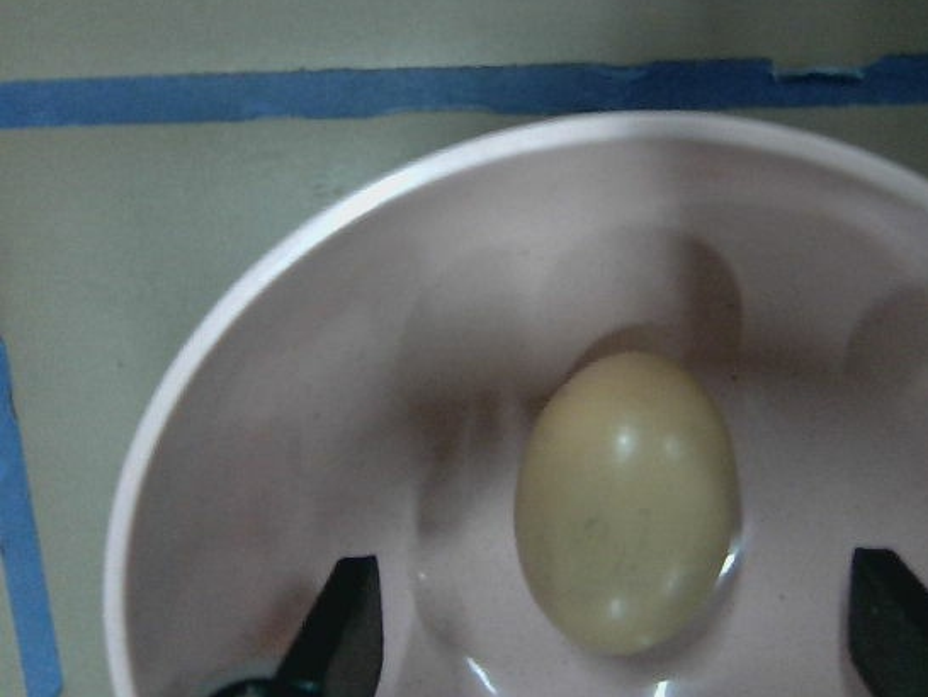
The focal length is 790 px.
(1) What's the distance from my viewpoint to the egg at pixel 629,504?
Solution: About 14.3 centimetres from the camera.
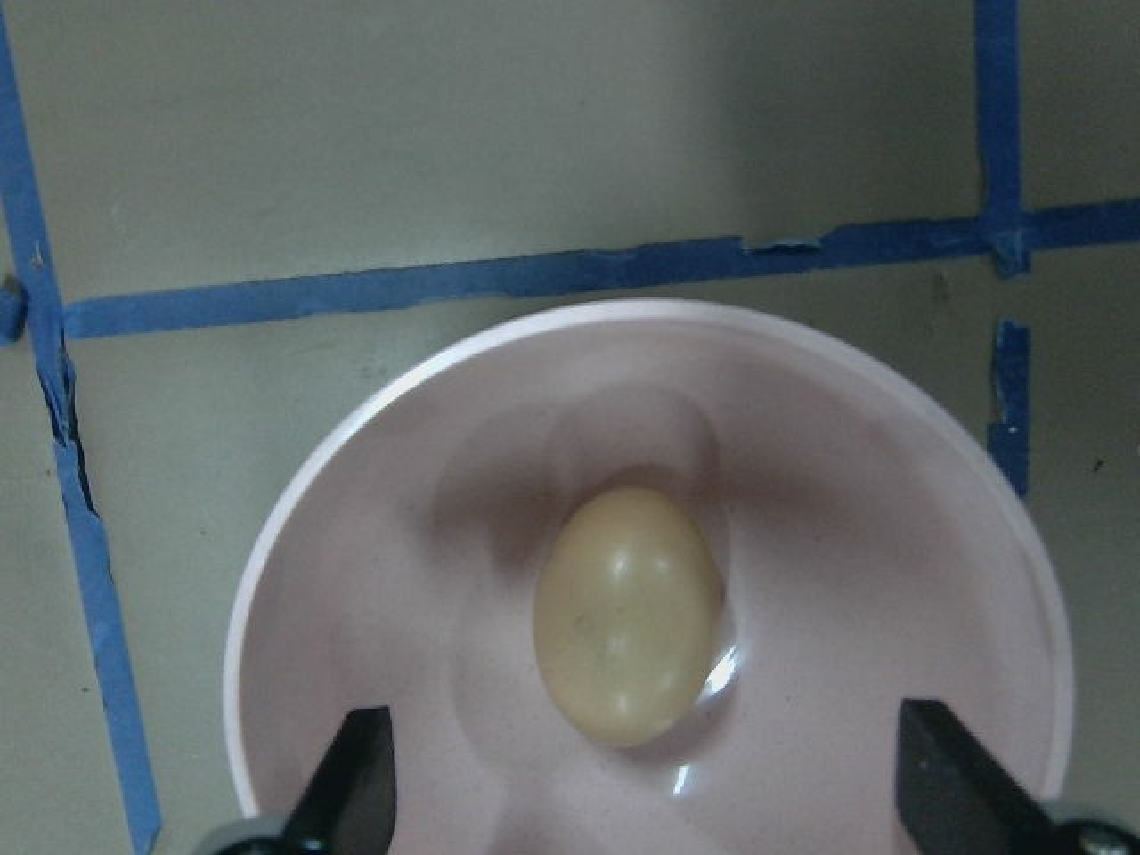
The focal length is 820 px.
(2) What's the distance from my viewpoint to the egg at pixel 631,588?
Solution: About 17.8 centimetres from the camera.
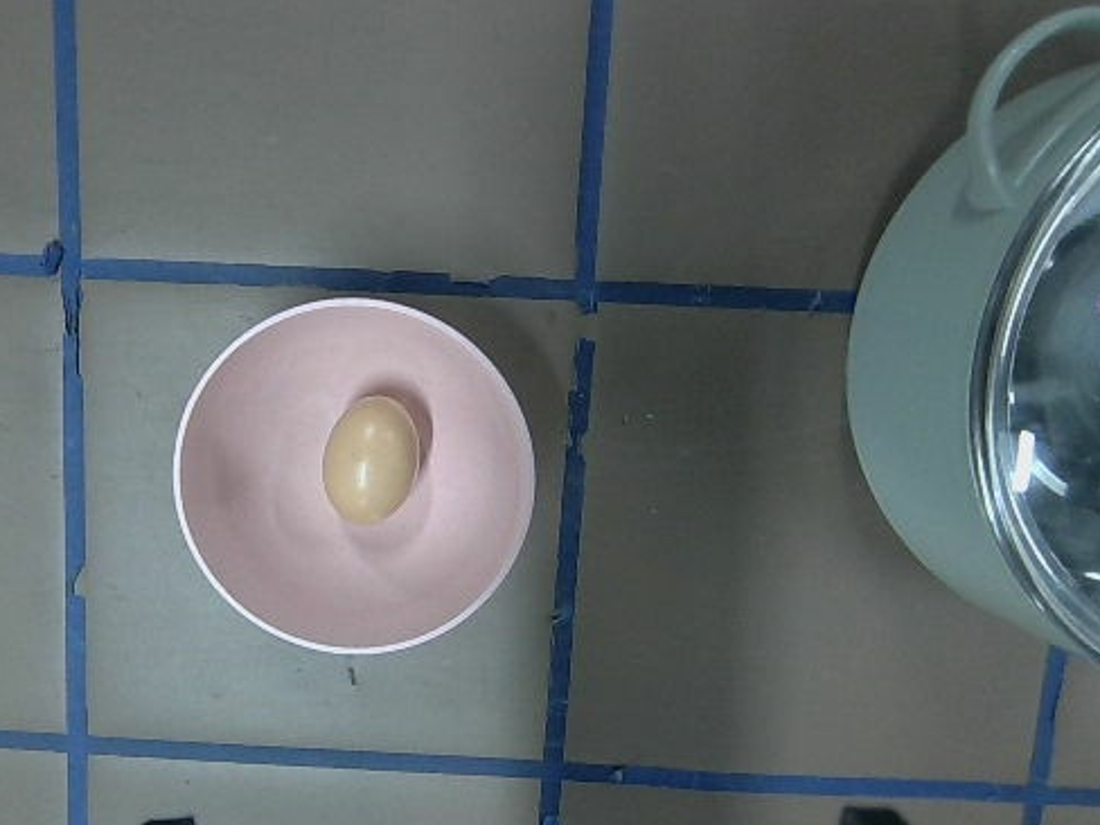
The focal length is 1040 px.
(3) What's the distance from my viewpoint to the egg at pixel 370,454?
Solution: About 46.0 centimetres from the camera.
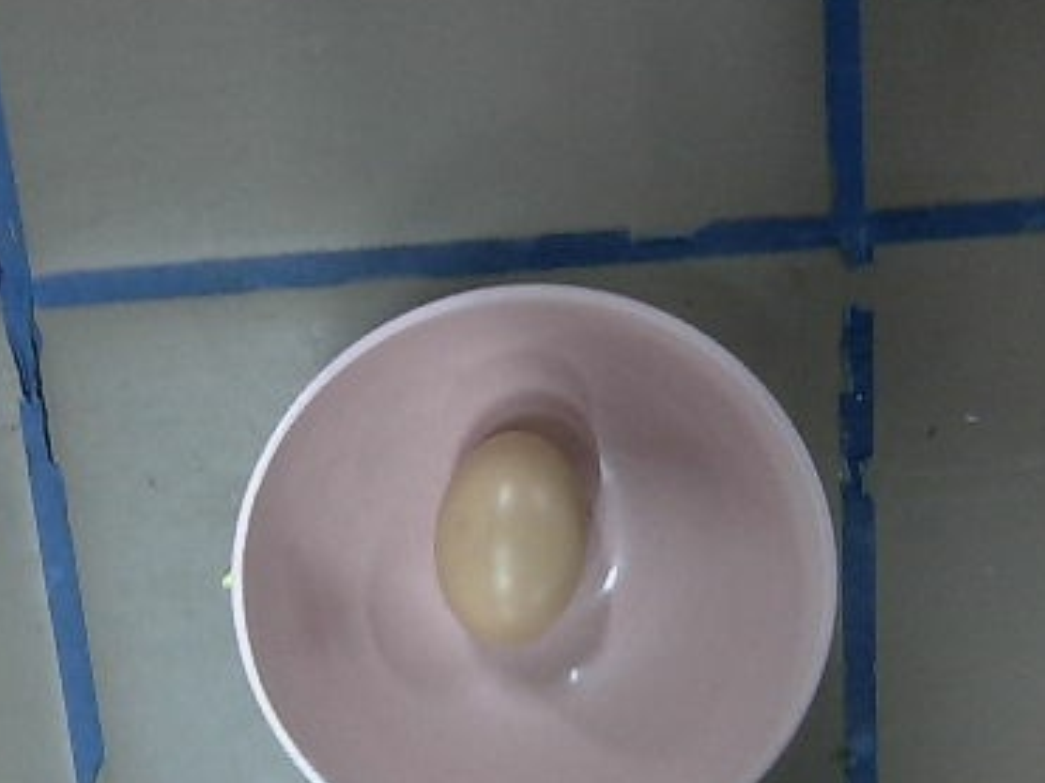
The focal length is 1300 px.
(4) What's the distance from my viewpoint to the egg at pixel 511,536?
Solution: About 35.4 centimetres from the camera.
